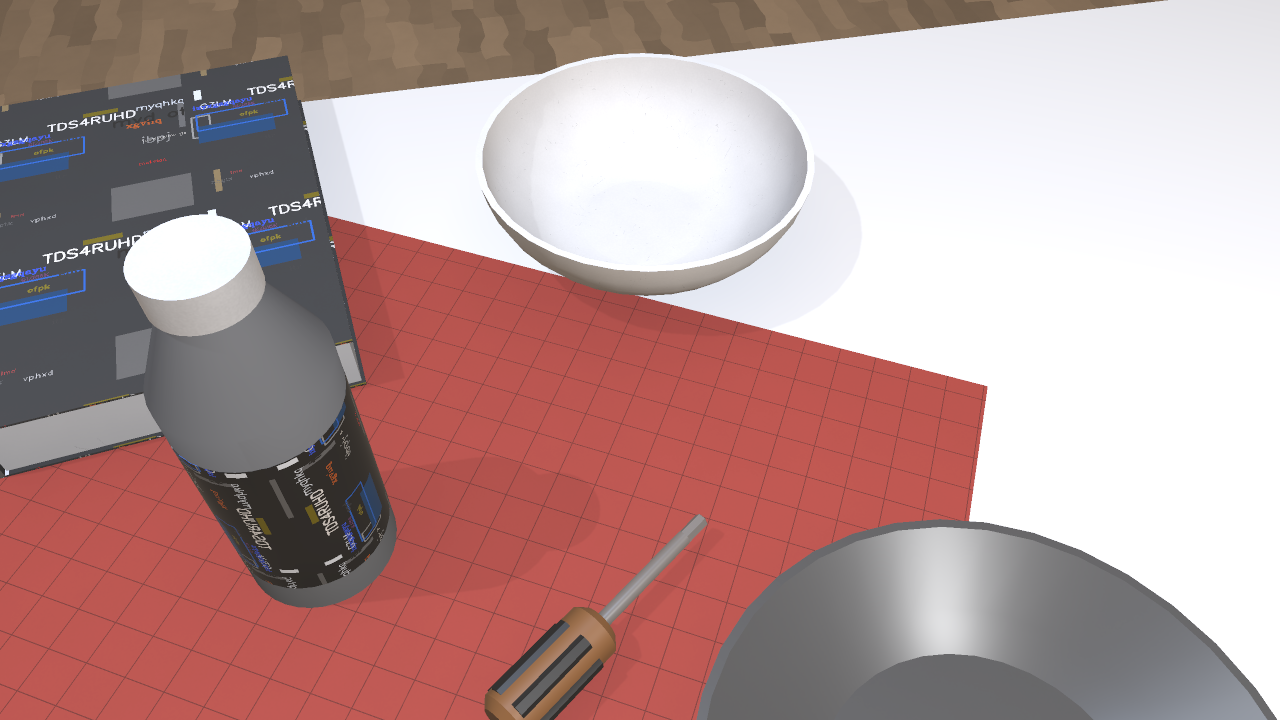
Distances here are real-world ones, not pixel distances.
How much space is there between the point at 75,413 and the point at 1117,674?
372 millimetres

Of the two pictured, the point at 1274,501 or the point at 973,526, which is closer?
the point at 973,526

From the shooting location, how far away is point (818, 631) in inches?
12.55

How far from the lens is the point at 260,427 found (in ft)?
0.85

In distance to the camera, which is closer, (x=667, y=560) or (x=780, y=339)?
(x=667, y=560)

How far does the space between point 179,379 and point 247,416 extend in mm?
19

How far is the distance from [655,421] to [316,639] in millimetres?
147

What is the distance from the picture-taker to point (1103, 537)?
0.36 m

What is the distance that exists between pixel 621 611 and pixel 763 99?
249 mm

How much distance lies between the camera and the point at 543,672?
0.30 meters

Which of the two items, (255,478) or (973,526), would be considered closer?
(255,478)

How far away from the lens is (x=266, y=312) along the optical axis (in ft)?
0.84

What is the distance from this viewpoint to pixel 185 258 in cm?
24.1

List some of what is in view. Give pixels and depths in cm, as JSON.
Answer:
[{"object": "bowl", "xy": [644, 171], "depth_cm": 47.7}, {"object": "screwdriver", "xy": [573, 648], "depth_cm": 30.6}]

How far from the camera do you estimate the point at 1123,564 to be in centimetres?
35.2

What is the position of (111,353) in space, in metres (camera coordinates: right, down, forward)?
(-0.200, -0.002, 0.370)

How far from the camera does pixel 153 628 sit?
330 millimetres

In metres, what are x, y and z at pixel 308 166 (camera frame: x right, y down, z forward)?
(-0.149, -0.087, 0.440)
